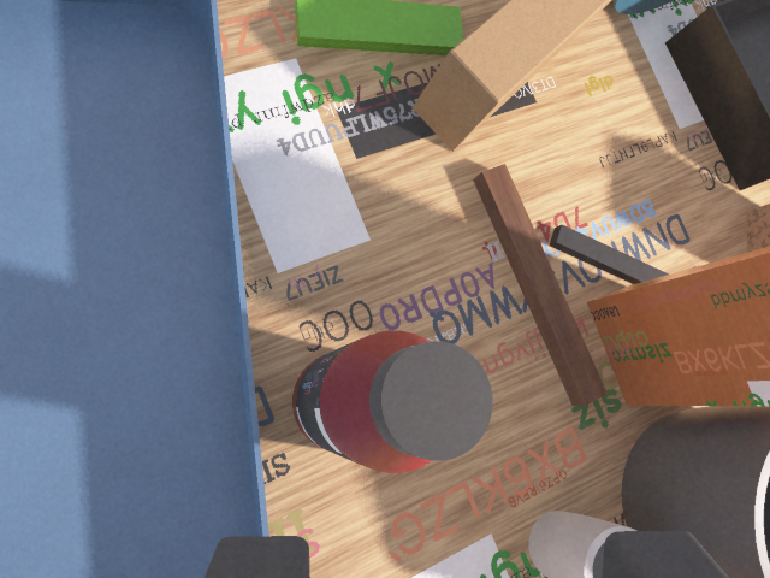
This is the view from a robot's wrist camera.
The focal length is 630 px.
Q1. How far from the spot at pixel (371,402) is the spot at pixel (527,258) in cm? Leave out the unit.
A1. 16.5

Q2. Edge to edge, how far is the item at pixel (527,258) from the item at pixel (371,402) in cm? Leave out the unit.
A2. 8.3

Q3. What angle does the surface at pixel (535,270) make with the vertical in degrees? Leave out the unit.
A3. 90

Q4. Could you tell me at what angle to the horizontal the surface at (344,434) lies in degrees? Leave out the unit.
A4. 71

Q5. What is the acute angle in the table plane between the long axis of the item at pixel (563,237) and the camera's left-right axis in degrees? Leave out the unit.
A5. 20

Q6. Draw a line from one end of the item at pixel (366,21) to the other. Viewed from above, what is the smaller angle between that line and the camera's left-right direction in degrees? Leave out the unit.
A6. 5

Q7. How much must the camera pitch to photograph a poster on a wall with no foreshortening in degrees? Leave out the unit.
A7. 72

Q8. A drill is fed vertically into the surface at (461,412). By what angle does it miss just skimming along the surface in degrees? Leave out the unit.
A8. 90

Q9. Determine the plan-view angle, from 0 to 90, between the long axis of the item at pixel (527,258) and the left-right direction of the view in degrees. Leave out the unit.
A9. 66

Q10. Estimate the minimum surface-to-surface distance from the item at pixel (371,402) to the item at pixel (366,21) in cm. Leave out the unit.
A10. 15.0

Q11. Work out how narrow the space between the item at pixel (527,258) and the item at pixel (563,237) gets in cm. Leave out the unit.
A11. 1.1

